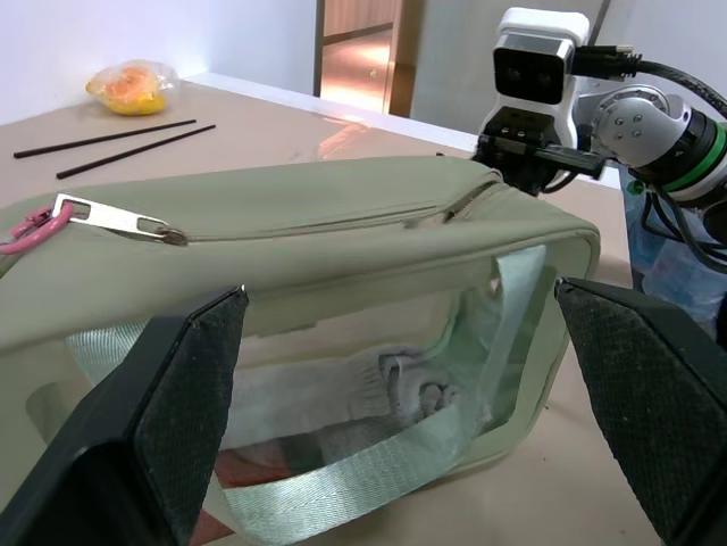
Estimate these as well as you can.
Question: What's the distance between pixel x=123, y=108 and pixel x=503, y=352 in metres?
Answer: Roughly 0.589 meters.

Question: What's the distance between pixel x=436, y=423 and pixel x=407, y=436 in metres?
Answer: Roughly 0.016 meters.

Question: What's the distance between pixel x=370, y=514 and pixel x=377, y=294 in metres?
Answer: Roughly 0.134 meters.

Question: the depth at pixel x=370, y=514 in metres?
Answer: The depth is 0.222 meters.

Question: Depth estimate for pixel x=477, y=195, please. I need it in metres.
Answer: I'd say 0.206 meters.

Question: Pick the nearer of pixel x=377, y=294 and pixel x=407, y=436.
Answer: Pretty sure it's pixel x=377, y=294.

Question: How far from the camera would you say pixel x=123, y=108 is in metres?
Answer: Close to 0.581 meters.

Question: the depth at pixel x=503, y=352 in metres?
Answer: Somewhere near 0.218 meters.

